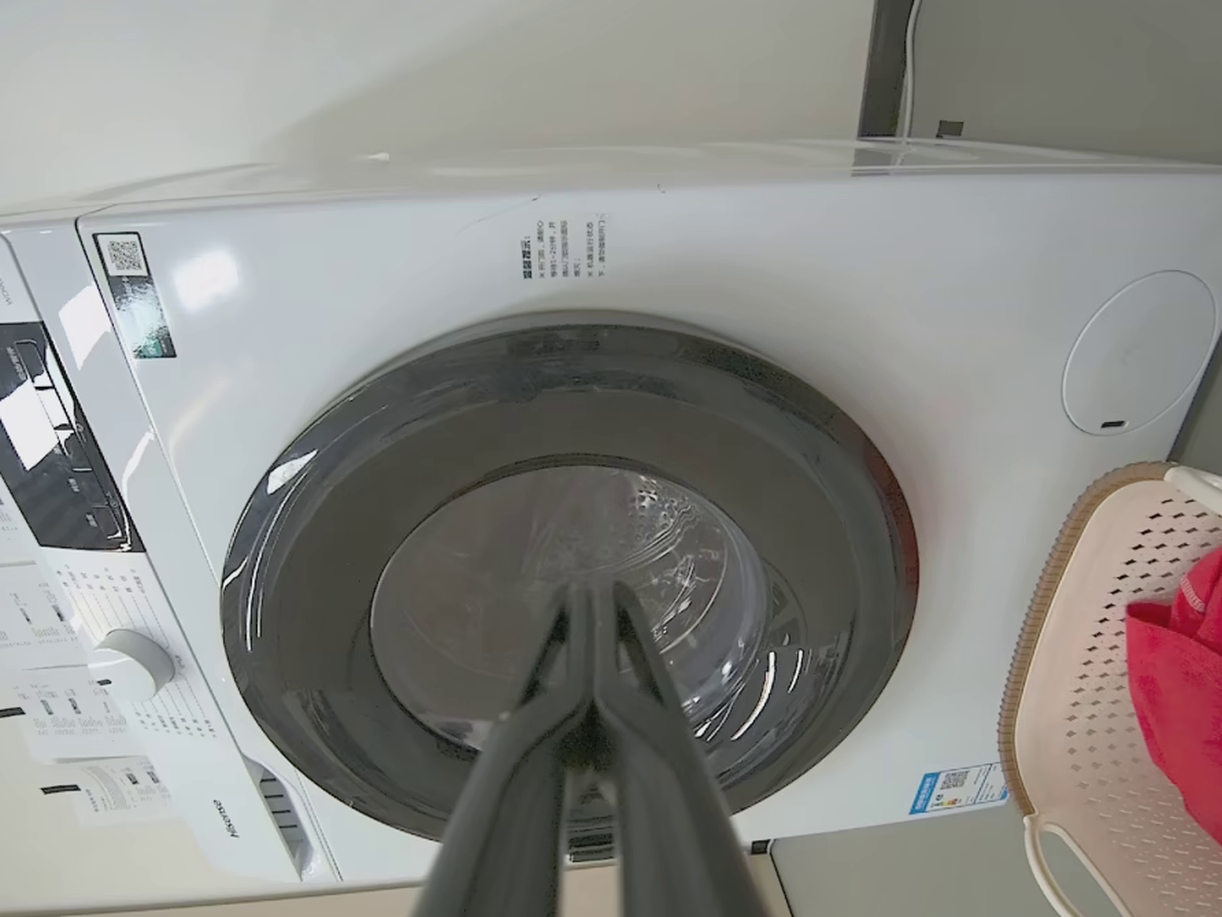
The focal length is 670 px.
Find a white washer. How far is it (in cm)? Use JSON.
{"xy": [784, 335], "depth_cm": 40.5}
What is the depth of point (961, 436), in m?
0.450
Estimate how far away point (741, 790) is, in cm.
57.3
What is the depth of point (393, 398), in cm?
36.6
